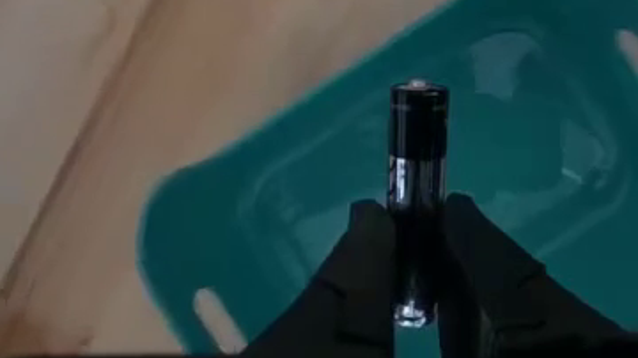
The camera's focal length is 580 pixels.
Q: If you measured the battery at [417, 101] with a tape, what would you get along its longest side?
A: The overall length of the battery at [417, 101] works out to 40 mm.
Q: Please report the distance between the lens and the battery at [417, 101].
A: From where the picture was taken, the battery at [417, 101] is about 95 mm away.
